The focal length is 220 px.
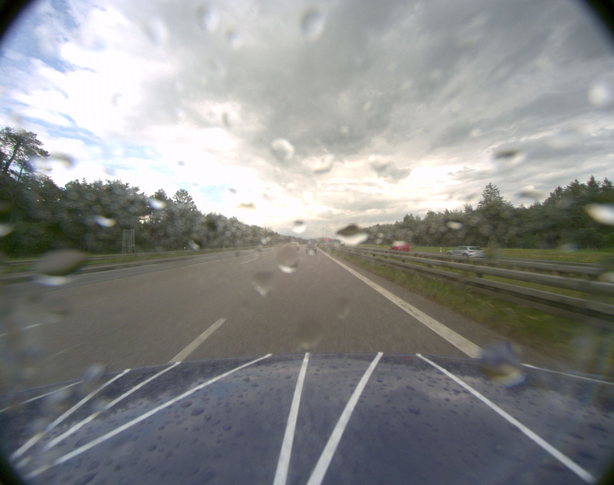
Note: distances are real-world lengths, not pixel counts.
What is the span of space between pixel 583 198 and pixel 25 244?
88225mm

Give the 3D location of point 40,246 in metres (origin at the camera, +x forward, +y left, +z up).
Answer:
(25.75, 32.01, -0.14)

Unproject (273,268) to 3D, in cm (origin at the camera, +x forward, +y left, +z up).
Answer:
(1398, 224, -155)

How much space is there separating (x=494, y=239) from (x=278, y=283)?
7075cm

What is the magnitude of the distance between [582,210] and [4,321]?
68.8 m

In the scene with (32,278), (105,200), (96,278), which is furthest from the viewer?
(105,200)

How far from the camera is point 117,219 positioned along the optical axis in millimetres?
34204

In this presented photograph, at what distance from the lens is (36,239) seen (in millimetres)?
24607

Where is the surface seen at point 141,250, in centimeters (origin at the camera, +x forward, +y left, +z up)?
(4135, 3193, -101)

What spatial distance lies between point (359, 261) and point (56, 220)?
4197 centimetres

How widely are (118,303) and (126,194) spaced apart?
43929mm

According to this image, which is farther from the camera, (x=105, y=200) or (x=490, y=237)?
(x=490, y=237)

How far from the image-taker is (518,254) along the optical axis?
1443 inches

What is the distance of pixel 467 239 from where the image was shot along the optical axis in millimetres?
65381

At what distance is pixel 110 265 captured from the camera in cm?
1954

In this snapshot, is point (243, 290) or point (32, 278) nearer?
point (243, 290)

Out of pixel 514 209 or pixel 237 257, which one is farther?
pixel 514 209

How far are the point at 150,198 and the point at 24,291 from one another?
44966 mm

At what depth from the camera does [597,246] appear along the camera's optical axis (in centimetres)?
3993

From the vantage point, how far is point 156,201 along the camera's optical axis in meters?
49.8

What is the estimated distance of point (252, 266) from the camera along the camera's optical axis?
16038 millimetres

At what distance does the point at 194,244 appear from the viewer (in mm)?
57659

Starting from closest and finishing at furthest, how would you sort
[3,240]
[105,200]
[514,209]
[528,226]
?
1. [3,240]
2. [105,200]
3. [528,226]
4. [514,209]
